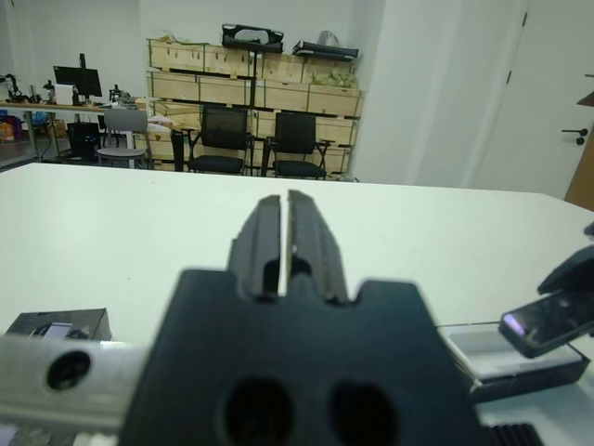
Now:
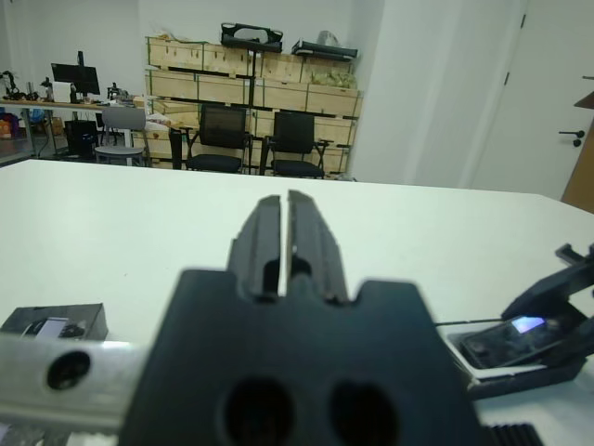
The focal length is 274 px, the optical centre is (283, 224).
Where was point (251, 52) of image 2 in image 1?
[251, 53]
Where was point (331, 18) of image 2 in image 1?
[332, 18]
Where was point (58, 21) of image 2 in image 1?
[60, 24]
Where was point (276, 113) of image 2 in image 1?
[277, 114]
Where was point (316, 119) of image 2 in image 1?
[318, 119]
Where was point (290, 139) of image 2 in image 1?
[291, 140]
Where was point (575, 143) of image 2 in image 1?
[579, 141]
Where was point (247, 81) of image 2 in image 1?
[248, 82]
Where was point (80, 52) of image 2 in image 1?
[82, 54]
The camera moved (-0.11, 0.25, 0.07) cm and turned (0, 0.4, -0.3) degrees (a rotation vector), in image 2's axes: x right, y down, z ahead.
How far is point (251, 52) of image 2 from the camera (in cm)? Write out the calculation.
Match in image 1: (251, 53)
Lens distortion: small
Corrected for the turn = (251, 53) rotated by (0, -0.4, 0.3) degrees = (250, 53)
Shift in x = 250 - 251 = -1 px, too small to triangulate
Depth by eye ≈ 208.0 cm
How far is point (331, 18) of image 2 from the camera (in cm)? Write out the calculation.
Match in image 1: (332, 18)
Lens distortion: small
Corrected for the turn = (332, 18) rotated by (0, -0.4, 0.3) degrees = (331, 19)
Shift in y = 19 - 18 = 1 px, too small to triangulate
Depth by eye ≈ 247.8 cm
